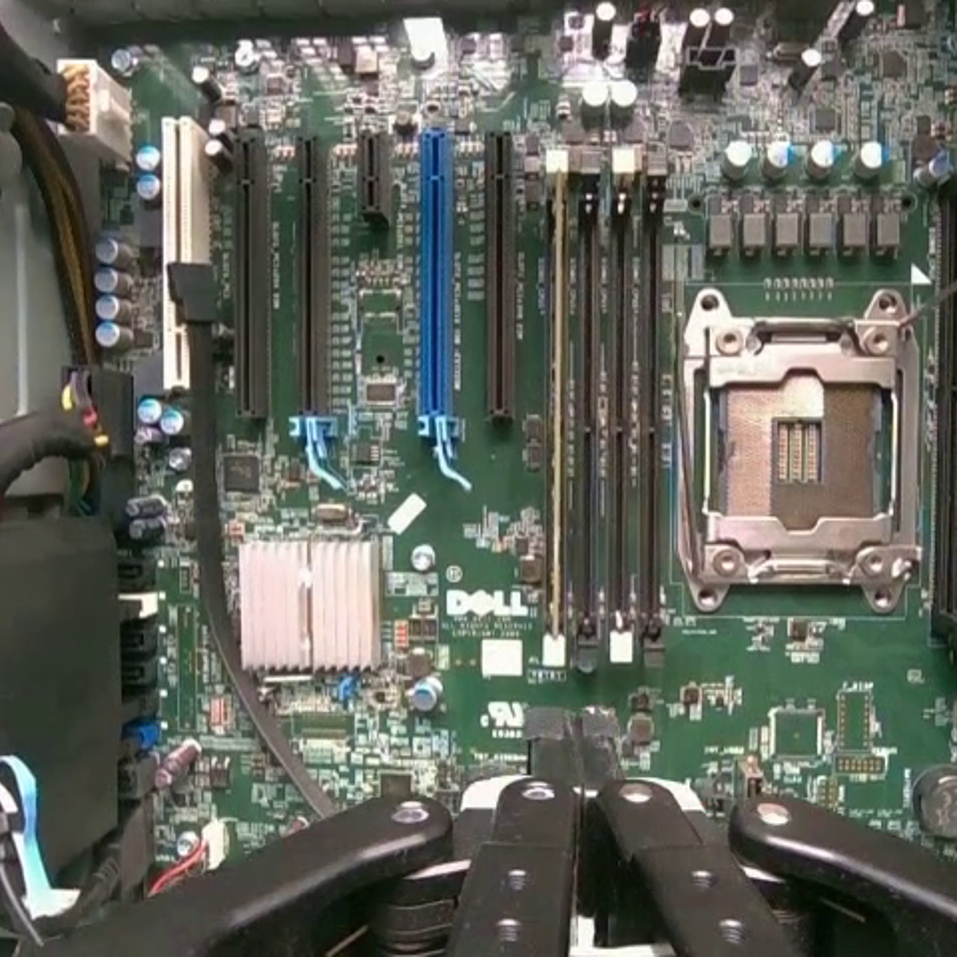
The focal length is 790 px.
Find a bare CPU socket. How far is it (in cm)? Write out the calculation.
Location: (798, 449)
Opposite edges: (799, 318), (799, 583)
Size in pixels = 583 - 318 = 265 px
Actual size: about 8.4 cm
Depth = focal length * actual size / size in pixels = 790 * 8.4 / 265 = 25.0 cm
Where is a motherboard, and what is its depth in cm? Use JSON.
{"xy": [483, 517], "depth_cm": 25.9}
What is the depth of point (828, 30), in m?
0.25
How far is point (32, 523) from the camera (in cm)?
20.7
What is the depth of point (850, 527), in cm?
24.7
